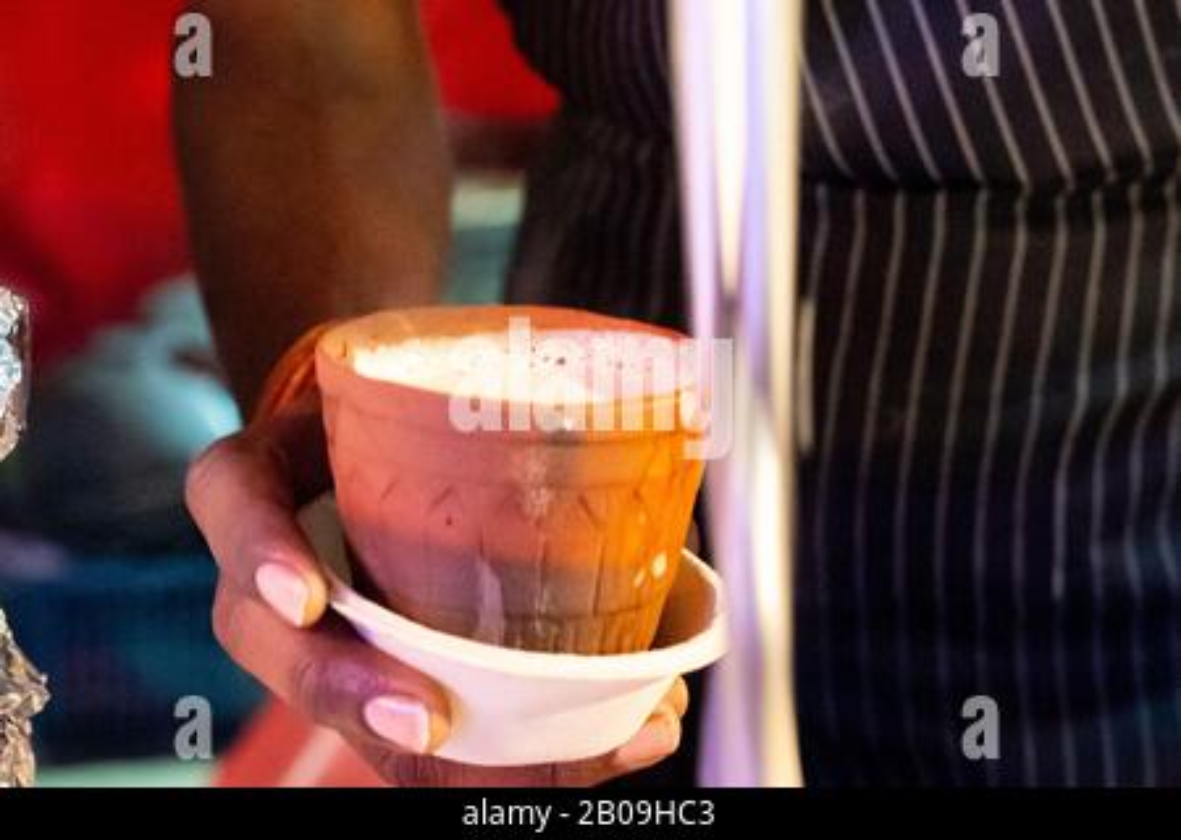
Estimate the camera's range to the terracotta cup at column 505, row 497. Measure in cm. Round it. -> Estimated at 59 cm.
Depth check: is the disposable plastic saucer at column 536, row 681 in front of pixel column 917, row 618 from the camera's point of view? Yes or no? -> yes
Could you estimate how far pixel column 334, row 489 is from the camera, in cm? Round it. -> That's 62 cm.
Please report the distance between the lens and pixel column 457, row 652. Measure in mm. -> I'd estimate 603 mm.
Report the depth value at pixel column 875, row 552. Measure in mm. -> Its depth is about 692 mm.
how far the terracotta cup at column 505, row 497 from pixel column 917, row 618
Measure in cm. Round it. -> Around 15 cm, point to point.
